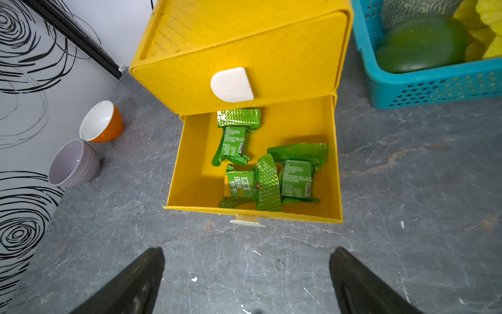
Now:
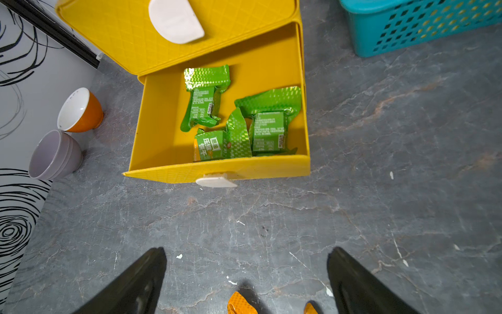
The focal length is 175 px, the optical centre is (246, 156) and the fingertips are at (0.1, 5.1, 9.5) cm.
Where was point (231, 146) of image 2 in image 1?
[261, 187]
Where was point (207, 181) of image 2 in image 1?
[241, 222]
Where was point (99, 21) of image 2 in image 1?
[163, 78]
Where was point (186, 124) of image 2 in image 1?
[217, 159]
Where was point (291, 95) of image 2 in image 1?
[320, 150]
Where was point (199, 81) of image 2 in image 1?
[230, 119]
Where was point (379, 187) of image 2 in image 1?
[390, 234]
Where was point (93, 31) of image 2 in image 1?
[154, 83]
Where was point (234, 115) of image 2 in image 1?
[265, 159]
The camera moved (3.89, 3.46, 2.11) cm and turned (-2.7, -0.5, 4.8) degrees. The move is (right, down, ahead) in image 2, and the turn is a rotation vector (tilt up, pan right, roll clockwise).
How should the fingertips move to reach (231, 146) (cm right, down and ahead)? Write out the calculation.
Match in image 1: (261, 187)
Lens distortion: small
With the camera's turn undone = (261, 187) rotated by (2.7, 0.5, -4.8) degrees = (265, 177)
Parallax in x = 265 - 231 = 34 px
Pixels from centre = 265 - 246 = 19 px
Depth = (focal length * move right - pixels from centre * move ahead) / parallax = (175 * 3.89 - 19 * 2.11) / 34 = (680.75 - 40.09) / 34 = 640.66 / 34 = 18.8 cm
Right of the camera = (x - centre x) * depth / focal length = (231 - 246) * 18.8 / 175 = -1.6 cm
Down from the camera = (y - centre y) * depth / focal length = (146 - 156) * 18.8 / 175 = -1.1 cm
Offset = (right, down, depth) - fingertips = (-1.6, -1.1, 18.8) - (0.1, 5.1, 9.5) = (-1.7, -6.2, 9.3) cm
Between the fingers? no
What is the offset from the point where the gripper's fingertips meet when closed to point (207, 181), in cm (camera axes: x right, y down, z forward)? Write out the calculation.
Match in image 1: (241, 222)
Lens distortion: small
With the camera's turn undone = (241, 222) rotated by (2.7, 0.5, -4.8) degrees = (248, 213)
Parallax in x = 248 - 207 = 41 px
Pixels from centre = 248 - 246 = 2 px
Depth = (focal length * move right - pixels from centre * move ahead) / parallax = (175 * 3.89 - 2 * 2.11) / 41 = (680.75 - 4.22) / 41 = 676.53 / 41 = 16.5 cm
Right of the camera ≈ -3.6 cm
Down from the camera ≈ 2.2 cm
Offset = (right, down, depth) - fingertips = (-3.6, 2.2, 16.5) - (0.1, 5.1, 9.5) = (-3.7, -2.9, 7.0) cm
Between the fingers? no
